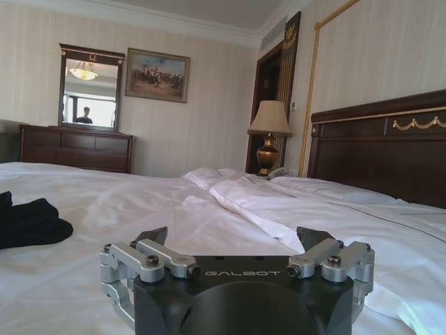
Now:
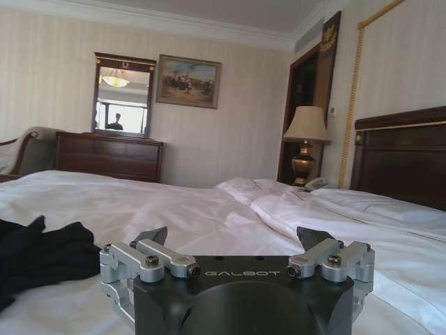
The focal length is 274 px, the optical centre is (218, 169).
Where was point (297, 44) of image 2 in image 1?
[263, 41]
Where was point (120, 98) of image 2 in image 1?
[89, 92]
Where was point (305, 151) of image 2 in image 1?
[268, 143]
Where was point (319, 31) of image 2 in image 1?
[282, 29]
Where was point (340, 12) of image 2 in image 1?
[300, 12]
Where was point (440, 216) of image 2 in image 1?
[374, 196]
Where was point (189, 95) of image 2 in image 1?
[159, 89]
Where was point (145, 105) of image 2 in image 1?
[114, 98]
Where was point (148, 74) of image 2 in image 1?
[116, 67]
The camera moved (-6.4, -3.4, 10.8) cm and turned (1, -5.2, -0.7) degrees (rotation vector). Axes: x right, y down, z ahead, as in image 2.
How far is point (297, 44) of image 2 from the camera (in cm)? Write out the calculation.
In image 1: (263, 41)
Lens distortion: small
Corrected for the turn = (263, 41) rotated by (-1, 5.2, 0.7) degrees = (290, 45)
Shift in x = 290 - 297 = -7 px, too small to triangulate
Depth by eye ≈ 349.3 cm
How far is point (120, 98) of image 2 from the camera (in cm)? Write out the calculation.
In image 1: (89, 92)
Lens distortion: small
Corrected for the turn = (89, 92) rotated by (-1, 5.2, 0.7) degrees = (120, 99)
Shift in y = 99 - 98 = 1 px, too small to triangulate
Depth by eye ≈ 341.3 cm
